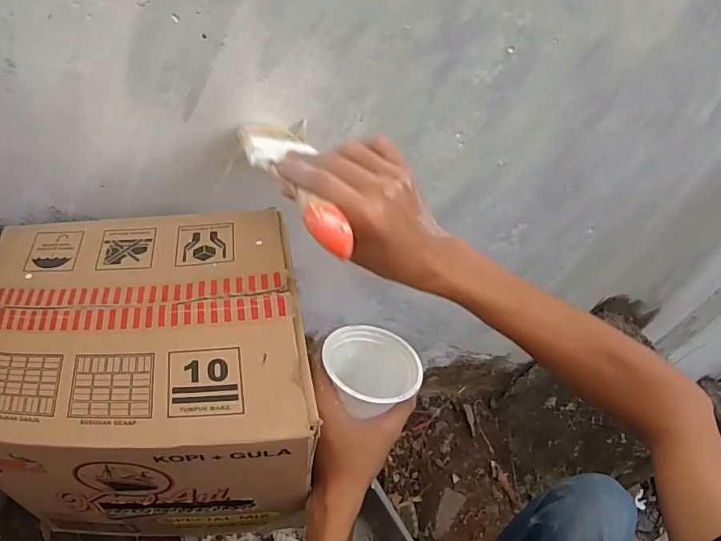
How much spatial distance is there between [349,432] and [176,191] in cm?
28.8

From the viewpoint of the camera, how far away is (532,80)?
45.6 centimetres

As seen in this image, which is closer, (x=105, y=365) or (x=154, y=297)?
(x=105, y=365)

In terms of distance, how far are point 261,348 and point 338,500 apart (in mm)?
149

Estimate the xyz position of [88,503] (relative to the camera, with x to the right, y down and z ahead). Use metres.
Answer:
(-0.229, 0.212, 0.348)

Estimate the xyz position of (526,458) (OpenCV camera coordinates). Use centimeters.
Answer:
(32.1, 37.3, 87.5)

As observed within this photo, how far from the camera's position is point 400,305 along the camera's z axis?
2.345ft

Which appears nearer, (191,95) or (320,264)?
(191,95)

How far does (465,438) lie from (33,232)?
76.4 centimetres

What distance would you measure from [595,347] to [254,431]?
0.234 metres

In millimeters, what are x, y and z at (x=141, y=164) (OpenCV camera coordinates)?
(-217, -100, 446)

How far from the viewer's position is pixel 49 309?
1.091 feet

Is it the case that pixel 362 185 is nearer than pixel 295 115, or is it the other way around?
pixel 362 185

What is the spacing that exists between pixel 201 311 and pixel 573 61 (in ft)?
1.411

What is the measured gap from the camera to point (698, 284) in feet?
3.060

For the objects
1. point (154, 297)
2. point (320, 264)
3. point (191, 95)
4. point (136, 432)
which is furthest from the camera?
point (320, 264)

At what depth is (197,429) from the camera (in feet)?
0.946

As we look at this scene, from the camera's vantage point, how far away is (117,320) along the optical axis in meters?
0.334

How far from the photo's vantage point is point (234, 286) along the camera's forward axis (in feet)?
1.214

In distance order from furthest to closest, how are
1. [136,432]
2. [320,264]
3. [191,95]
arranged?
[320,264] → [191,95] → [136,432]

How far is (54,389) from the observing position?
28.8 centimetres

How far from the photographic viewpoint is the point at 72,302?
34.2 cm

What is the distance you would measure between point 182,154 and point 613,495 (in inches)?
20.22
